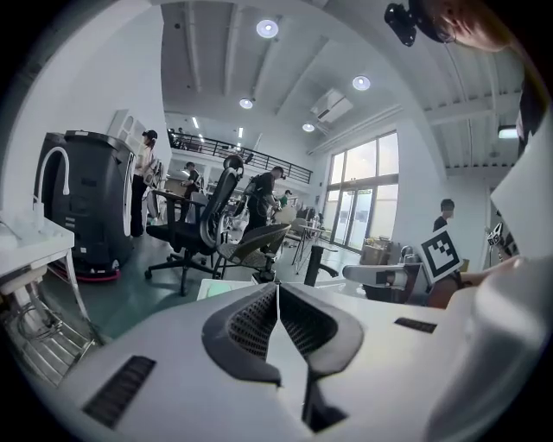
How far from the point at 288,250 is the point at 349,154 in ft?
16.558

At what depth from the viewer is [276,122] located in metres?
5.257

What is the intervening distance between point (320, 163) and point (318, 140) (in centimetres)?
126.7

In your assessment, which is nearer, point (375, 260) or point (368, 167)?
point (375, 260)

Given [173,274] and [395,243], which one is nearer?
[173,274]

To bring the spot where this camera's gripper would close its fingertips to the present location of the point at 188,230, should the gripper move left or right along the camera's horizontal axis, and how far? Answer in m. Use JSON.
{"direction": "left", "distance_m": 0.702}

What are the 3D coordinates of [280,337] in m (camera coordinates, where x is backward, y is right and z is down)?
(-0.220, 0.008, 0.243)

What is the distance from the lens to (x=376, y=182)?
12.134 feet

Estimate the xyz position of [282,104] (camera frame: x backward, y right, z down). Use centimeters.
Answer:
(-460.7, 24.3, -513.3)

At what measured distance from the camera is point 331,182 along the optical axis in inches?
227.73

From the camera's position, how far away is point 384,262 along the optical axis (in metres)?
2.549

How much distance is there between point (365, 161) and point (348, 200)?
1.678 metres

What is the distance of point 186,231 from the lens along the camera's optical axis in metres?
0.854

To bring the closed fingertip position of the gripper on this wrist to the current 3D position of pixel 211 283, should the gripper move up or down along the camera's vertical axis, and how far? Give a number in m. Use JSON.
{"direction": "down", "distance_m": 0.125}

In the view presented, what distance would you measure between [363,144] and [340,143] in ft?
3.489

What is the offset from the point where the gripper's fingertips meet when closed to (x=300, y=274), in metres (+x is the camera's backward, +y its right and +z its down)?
(-1.596, 0.316, 0.677)

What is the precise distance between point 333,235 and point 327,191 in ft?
6.920

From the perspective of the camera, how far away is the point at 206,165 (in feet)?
15.844

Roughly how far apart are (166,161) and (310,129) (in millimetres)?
5415

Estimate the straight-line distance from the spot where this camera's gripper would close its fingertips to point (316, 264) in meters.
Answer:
0.348

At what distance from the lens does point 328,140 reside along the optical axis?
5.113 m

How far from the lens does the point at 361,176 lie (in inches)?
168.37

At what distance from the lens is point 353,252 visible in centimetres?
411.3

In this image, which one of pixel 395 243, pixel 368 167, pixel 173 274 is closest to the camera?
pixel 173 274

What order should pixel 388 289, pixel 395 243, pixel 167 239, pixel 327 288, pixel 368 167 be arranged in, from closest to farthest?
1. pixel 388 289
2. pixel 327 288
3. pixel 167 239
4. pixel 395 243
5. pixel 368 167

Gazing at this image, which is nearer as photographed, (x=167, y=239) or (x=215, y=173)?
(x=167, y=239)

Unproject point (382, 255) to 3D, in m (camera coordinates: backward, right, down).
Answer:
(-2.486, 2.434, 0.810)
